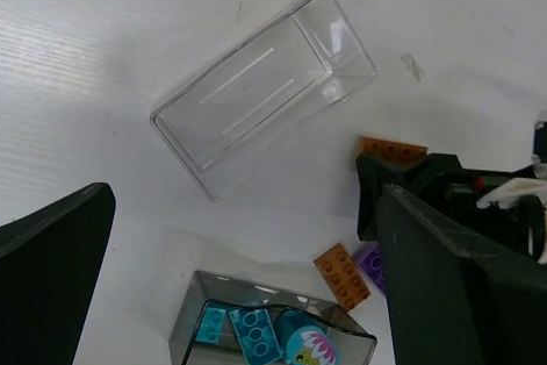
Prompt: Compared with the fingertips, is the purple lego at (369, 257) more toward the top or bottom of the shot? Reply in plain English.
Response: The purple lego at (369, 257) is nearer the bottom of the shot than the fingertips.

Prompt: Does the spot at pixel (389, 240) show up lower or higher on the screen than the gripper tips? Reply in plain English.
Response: The spot at pixel (389, 240) is lower in the picture.

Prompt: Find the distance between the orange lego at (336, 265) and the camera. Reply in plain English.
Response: The range from the camera to the orange lego at (336, 265) is 42.8 cm.

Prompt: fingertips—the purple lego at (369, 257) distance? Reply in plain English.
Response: The purple lego at (369, 257) lies roughly 31.3 cm from the fingertips.

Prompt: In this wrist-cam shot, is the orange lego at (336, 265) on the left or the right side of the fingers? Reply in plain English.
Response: The orange lego at (336, 265) lies to the gripper's right.

